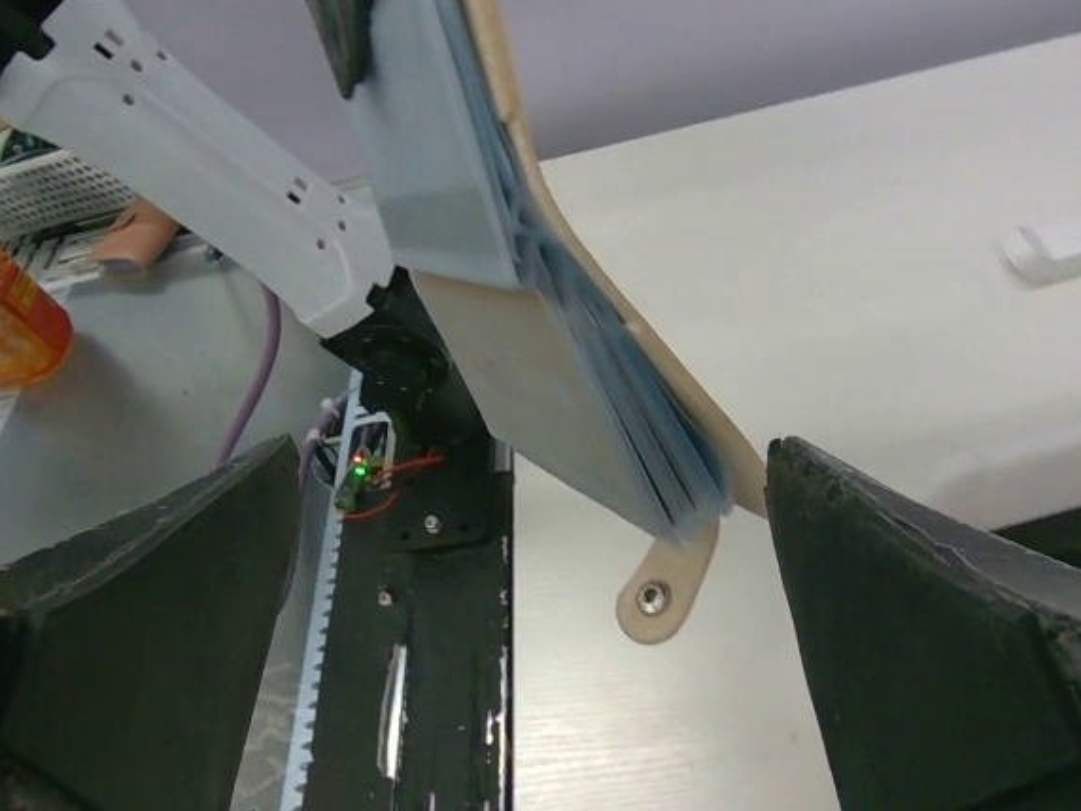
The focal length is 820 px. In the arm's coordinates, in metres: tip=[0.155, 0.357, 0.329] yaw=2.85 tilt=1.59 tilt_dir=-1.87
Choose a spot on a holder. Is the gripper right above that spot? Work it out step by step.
Holder: pixel (554, 282)
Going straight down, the gripper lands: below the picture
Error right in the picture ~ 0.010 m
Error up in the picture ~ 0.021 m
Picture right, in the arm's axes = (cos(yaw), sin(yaw)) = (cos(2.85), sin(2.85)) = (-0.958, 0.287)
Picture up, in the arm's axes = (-sin(yaw), cos(yaw)) = (-0.287, -0.958)
Move = error right * picture right + error up * picture up = 0.010 * (-0.958, 0.287) + 0.021 * (-0.287, -0.958) = (-0.016, -0.017) m
Goal = tip + move = (0.155, 0.357) + (-0.016, -0.017) = (0.139, 0.340) m
Distance to move = sqrt((-0.016)**2 + (-0.017)**2) = 0.023 m
Lined up (within 0.02 m)? 0.023 >= 0.02, so no
